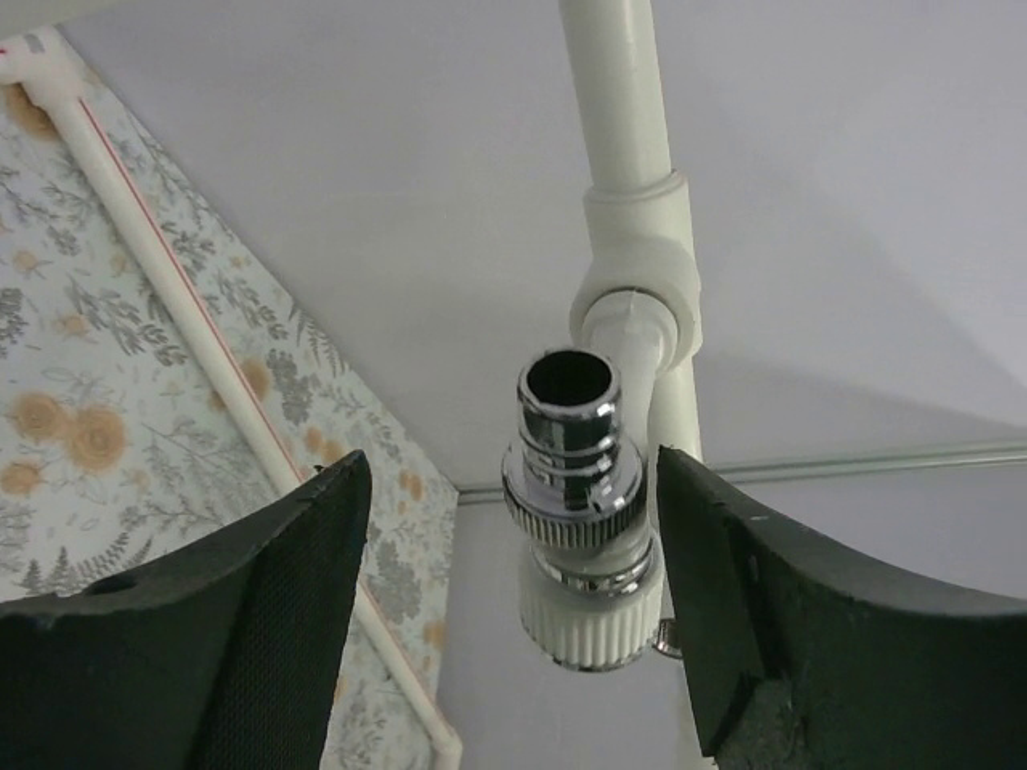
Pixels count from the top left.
How wide is the chrome faucet, so I know how far to open the claw? 0.025 m
I'd like the distance from the camera to the chrome faucet. 0.111 m
